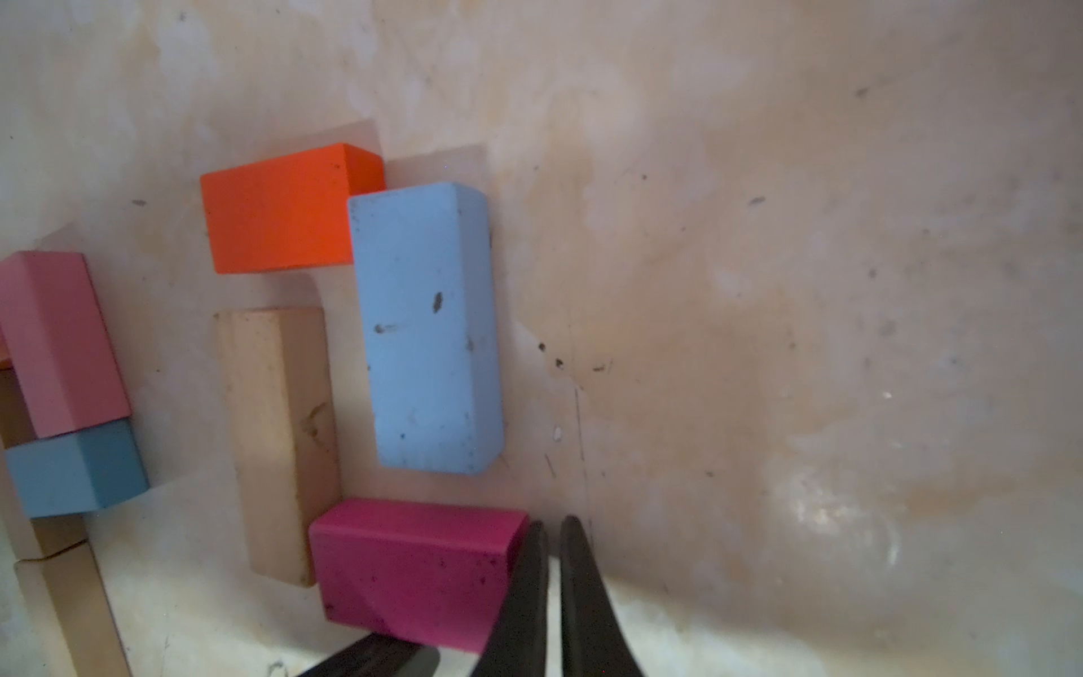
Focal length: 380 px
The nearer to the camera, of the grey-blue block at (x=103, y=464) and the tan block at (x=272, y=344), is the tan block.
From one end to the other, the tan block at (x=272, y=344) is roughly 7.5 centimetres.
